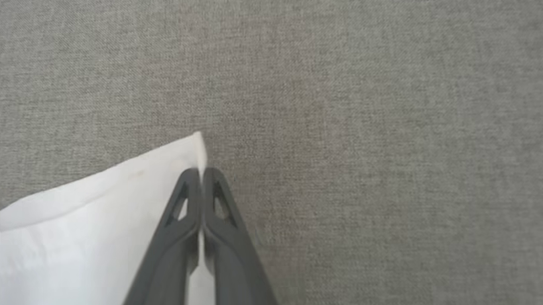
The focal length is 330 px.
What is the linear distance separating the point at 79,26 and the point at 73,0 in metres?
0.015

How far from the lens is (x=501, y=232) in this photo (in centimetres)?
11.7

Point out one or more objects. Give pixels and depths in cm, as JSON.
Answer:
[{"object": "white sleeve", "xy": [40, 276], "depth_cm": 10.6}]

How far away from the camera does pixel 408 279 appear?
11.4cm

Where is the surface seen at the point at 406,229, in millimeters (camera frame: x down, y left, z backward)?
(25, -43, -116)

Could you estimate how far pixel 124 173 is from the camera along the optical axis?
0.381ft

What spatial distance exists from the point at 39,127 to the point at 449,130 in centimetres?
15.6

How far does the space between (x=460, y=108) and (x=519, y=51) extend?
0.032 metres

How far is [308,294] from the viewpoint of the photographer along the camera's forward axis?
0.112 meters

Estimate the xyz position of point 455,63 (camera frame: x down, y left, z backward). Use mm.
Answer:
(-32, -65, -127)

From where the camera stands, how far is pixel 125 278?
0.359ft

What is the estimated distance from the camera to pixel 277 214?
0.379 feet

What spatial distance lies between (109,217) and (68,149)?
0.109ft

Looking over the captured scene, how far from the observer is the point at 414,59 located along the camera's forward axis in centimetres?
12.7

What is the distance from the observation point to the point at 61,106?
0.121 metres
